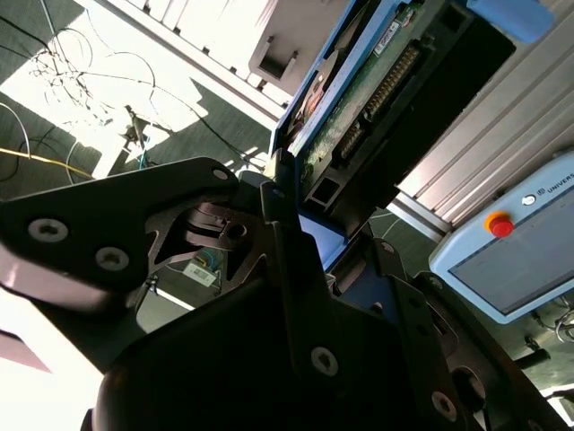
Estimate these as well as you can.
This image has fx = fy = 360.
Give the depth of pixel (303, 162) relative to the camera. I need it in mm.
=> About 148 mm from the camera.
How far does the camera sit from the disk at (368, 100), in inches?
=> Looks like 4.5 in.
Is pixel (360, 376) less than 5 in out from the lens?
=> Yes.
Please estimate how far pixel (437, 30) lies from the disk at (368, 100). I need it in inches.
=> About 1.1 in apart.
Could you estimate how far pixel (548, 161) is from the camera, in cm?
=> 49.3 cm, roughly.
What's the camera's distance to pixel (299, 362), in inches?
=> Depth: 2.6 in.
